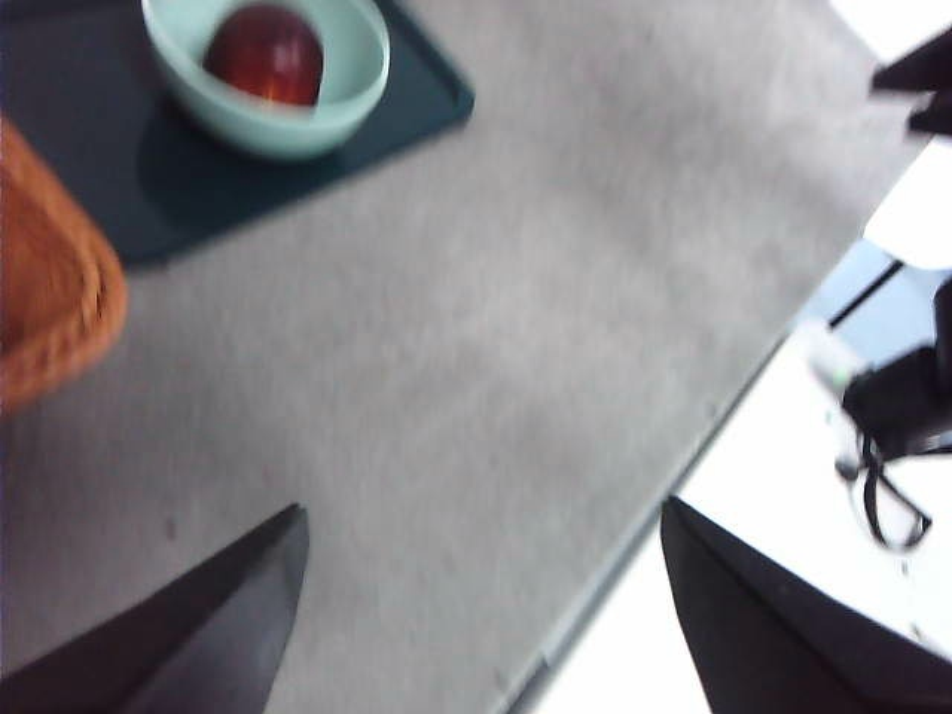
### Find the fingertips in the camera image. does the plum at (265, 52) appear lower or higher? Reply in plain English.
In the camera image, the plum at (265, 52) appears higher than the fingertips.

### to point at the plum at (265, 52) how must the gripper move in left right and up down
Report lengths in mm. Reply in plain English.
The in-plane displacement between the gripper axis and the plum at (265, 52) amounts to 114mm left and 96mm up.

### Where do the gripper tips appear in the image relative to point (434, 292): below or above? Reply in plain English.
The gripper tips appear below point (434, 292) in the image.

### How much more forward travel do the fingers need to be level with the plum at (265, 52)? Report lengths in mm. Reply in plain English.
The plum at (265, 52) lies ahead of the gripper tips, along the gripper axis, by 273mm.

